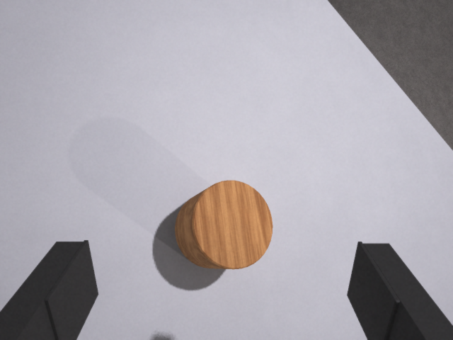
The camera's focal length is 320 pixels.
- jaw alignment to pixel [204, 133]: Left by 1.3 cm, up by 0.8 cm
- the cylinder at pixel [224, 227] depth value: 16.8 cm
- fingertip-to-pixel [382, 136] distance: 24.1 cm
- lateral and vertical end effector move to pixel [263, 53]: Right by 3.2 cm, up by 5.6 cm
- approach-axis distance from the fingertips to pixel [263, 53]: 19.1 cm
